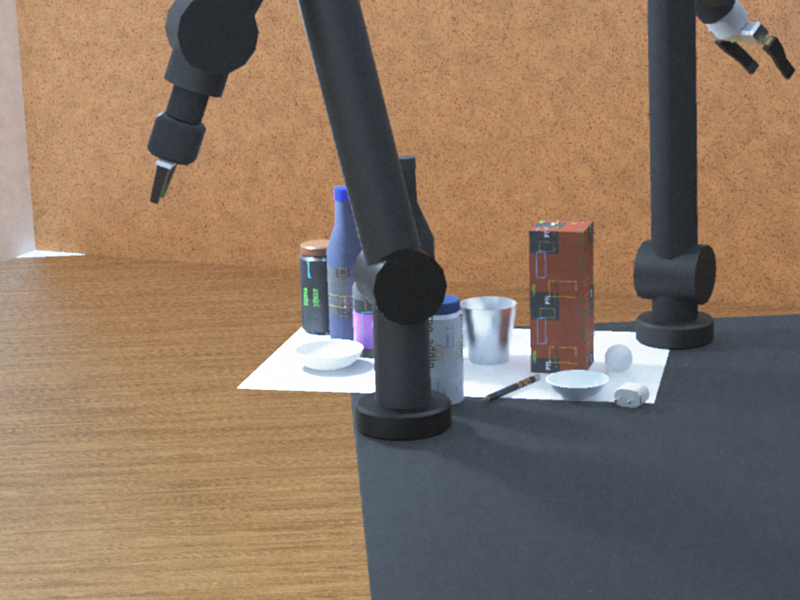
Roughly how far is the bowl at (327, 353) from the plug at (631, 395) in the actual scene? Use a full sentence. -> The straight-line distance between the bowl at (327, 353) and the plug at (631, 395) is 0.49 m.
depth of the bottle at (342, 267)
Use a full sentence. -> The bottle at (342, 267) lies at roughly 2.67 m from the camera.
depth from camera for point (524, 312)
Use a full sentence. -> The camera sees point (524, 312) at a depth of 5.98 m.
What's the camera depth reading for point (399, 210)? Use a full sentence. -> Point (399, 210) lies at roughly 2.20 m from the camera.
